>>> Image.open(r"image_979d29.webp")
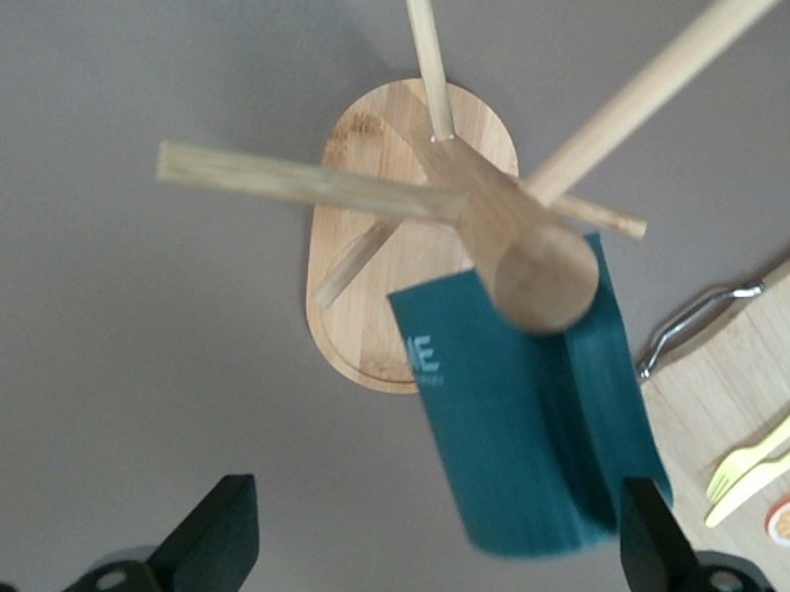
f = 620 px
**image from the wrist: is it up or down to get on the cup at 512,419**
up

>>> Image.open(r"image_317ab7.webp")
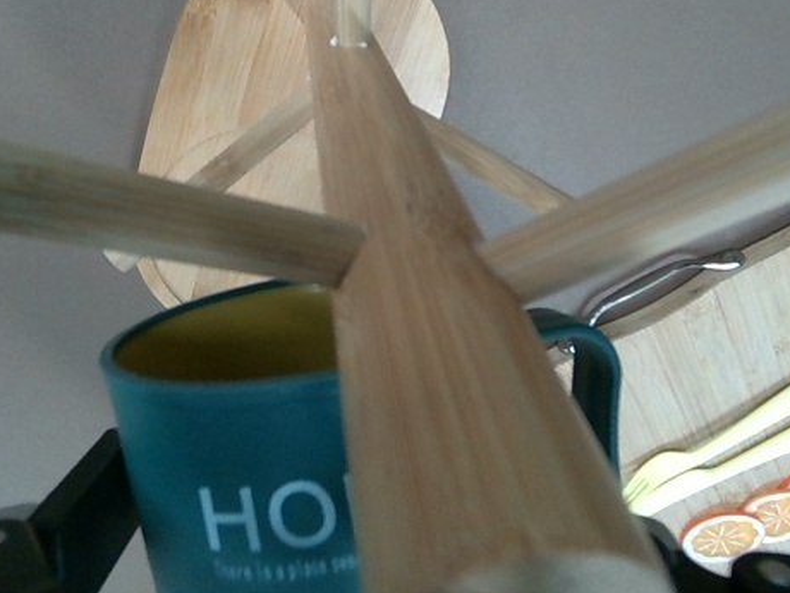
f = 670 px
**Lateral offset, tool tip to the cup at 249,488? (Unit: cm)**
left by 0.9

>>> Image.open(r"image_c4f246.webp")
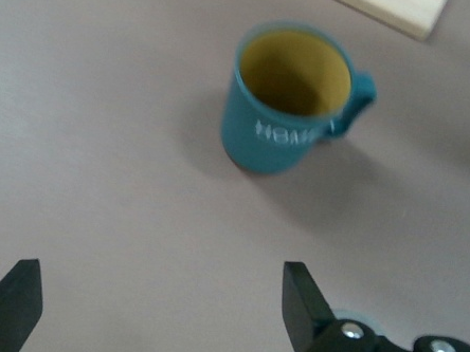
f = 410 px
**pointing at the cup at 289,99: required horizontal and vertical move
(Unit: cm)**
right by 9.6 and up by 7.2

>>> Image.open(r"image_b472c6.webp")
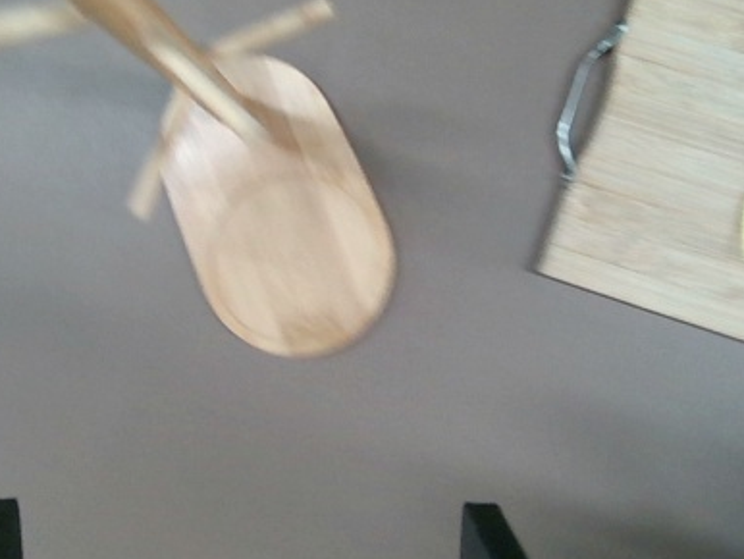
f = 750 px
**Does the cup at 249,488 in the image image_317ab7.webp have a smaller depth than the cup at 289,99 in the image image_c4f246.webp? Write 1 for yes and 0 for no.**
1

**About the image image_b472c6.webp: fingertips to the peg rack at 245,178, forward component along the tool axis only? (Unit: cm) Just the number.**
37.9

